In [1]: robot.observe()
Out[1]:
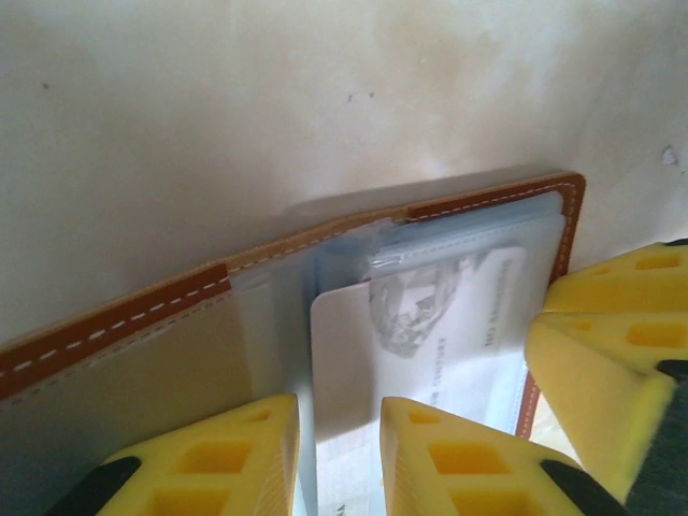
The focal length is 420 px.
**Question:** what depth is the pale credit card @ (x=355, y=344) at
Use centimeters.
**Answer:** The pale credit card @ (x=355, y=344) sits about 9.0 centimeters away.

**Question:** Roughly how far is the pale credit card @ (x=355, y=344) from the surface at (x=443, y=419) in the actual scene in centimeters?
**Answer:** Estimated: 2.3 centimeters.

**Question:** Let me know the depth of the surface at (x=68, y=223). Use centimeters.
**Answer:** It's roughly 6.7 centimeters from the lens.

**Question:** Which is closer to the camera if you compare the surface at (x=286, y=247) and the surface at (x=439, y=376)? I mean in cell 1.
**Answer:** The surface at (x=286, y=247) is closer to the camera.

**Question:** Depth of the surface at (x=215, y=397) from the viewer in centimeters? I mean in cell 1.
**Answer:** The camera is 8.7 centimeters from the surface at (x=215, y=397).

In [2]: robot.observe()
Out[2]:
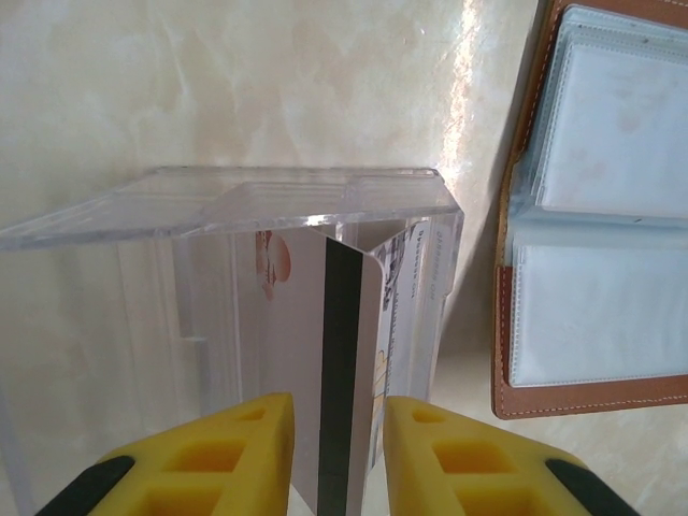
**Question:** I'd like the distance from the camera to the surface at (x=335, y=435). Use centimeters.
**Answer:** The depth is 11.0 centimeters.

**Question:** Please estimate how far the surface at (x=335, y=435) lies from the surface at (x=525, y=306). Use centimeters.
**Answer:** Straight line: 8.9 centimeters.

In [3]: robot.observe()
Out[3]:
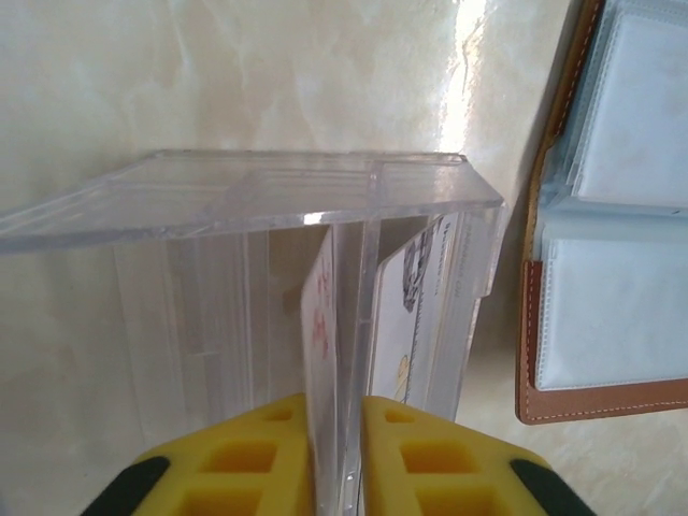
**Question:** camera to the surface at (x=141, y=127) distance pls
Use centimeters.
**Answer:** The depth is 10.8 centimeters.

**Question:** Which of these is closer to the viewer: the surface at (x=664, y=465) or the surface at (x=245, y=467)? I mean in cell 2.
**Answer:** I'd say the surface at (x=245, y=467).

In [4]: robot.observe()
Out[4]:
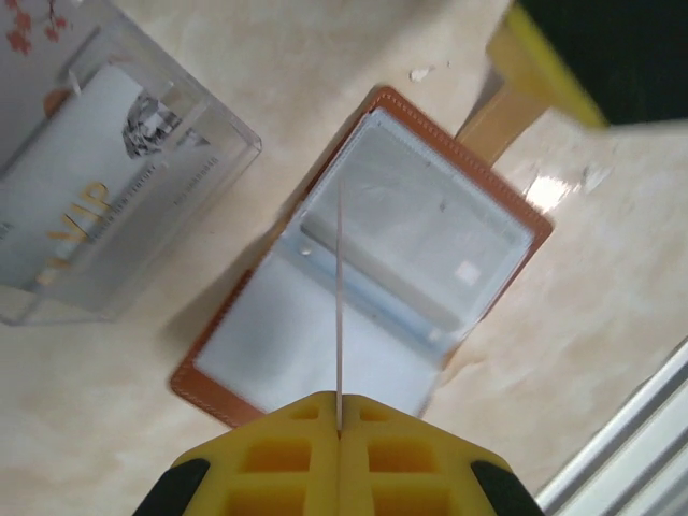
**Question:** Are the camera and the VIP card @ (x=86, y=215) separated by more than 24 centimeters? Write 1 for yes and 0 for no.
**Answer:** 0

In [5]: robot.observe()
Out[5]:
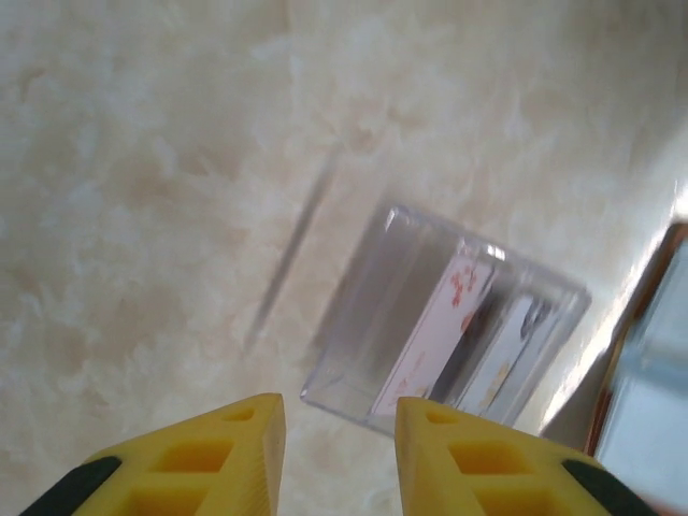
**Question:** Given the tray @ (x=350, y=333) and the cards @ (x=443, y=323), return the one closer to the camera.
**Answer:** Looks like the cards.

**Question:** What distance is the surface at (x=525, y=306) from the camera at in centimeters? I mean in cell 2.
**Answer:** Approximately 15.6 centimeters.

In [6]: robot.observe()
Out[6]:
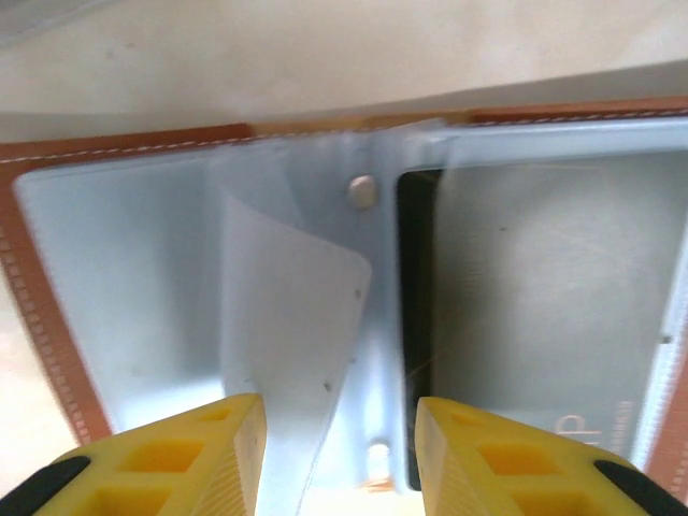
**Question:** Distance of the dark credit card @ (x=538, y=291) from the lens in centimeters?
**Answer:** Depth: 9.2 centimeters.

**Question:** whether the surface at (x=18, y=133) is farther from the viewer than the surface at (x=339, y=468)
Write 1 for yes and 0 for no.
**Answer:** 0

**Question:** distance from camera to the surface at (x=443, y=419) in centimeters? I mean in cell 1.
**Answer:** It's roughly 7.7 centimeters from the lens.

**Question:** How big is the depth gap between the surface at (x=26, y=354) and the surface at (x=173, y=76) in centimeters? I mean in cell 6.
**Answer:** 2.9 centimeters.

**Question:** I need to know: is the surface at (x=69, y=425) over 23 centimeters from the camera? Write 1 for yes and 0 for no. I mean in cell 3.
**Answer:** 0

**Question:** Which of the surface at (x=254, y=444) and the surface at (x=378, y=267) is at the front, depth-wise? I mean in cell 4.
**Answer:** The surface at (x=254, y=444) is nearer.

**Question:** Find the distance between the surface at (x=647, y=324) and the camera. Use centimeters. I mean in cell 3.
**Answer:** It's about 15.7 centimeters away.

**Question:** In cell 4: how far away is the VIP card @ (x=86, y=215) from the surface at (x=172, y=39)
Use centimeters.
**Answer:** Roughly 8.1 centimeters in a straight line.

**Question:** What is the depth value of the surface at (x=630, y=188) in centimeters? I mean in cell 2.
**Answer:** Around 15.6 centimeters.

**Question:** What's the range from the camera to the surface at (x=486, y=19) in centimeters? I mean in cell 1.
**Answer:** Depth: 8.7 centimeters.

